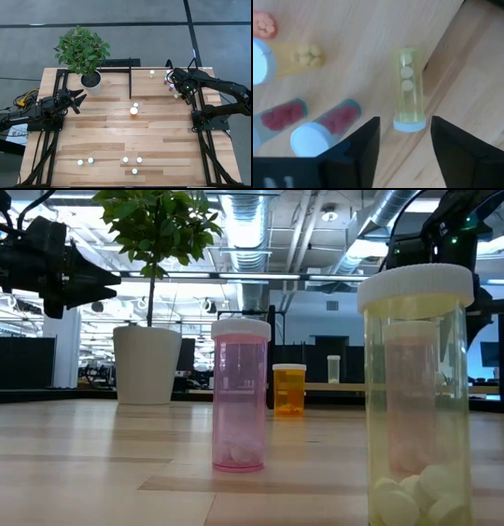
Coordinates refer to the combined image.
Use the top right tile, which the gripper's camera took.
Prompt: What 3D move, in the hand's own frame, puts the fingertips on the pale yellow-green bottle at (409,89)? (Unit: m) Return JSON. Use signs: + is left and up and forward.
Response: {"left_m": -0.005, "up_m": 0.010, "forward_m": 0.040}

